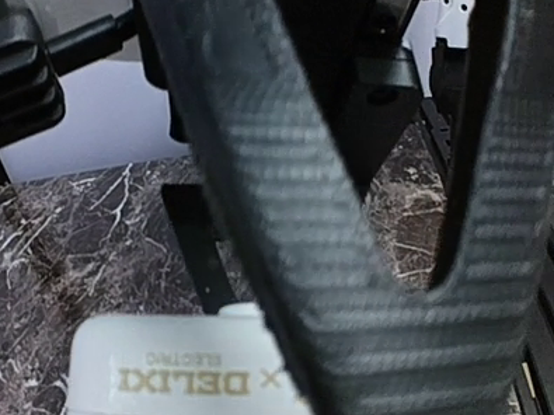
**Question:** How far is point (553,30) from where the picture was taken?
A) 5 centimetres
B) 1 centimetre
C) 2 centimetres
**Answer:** A)

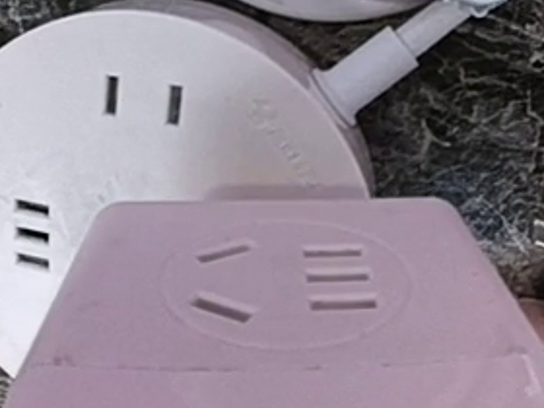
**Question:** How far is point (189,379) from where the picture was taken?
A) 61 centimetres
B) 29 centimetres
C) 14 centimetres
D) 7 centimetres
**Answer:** D)

